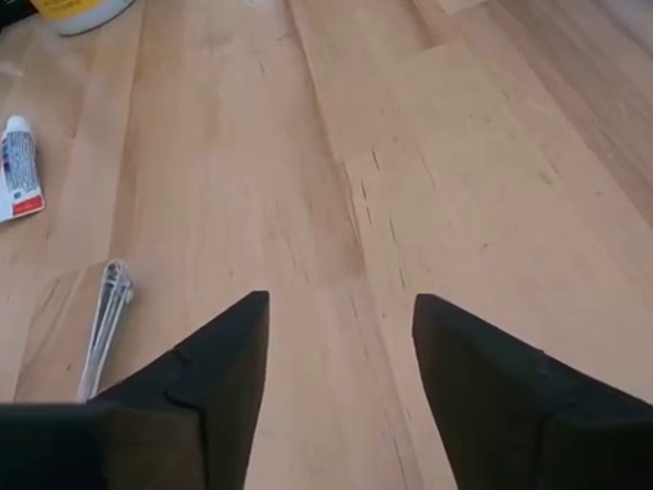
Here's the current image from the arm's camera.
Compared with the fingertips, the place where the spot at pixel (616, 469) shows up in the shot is lower.
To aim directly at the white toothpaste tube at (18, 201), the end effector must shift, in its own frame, down.
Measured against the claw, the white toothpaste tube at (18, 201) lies left.
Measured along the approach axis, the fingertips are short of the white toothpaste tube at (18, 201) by 0.213 m.
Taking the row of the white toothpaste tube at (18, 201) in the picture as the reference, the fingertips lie below it.
